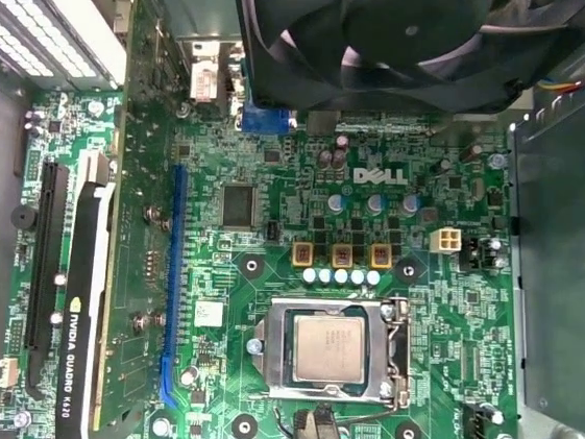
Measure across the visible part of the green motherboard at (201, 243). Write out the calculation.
True size: about 24.0 cm
Edge pixels: (18, 245), (509, 242)
Apparent size = sqrt((509 - 18)^2 + (245 - 242)^2) = 491 px
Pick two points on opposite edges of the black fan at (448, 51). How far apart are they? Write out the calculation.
True size: about 9.4 cm
Edge pixels: (246, 51), (573, 51)
Apparent size = 573 - 246 = 327 px
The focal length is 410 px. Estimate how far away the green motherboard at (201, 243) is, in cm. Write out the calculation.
Depth = focal length * true size / apparent size = 410 * 24.0 / 491 = 20.0 cm
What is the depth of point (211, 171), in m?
0.205
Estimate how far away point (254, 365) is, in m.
0.193
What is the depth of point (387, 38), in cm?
11.3
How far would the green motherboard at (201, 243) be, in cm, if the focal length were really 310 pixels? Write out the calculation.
Depth = focal length * true size / apparent size = 310 * 24.0 / 491 = 15.2 cm
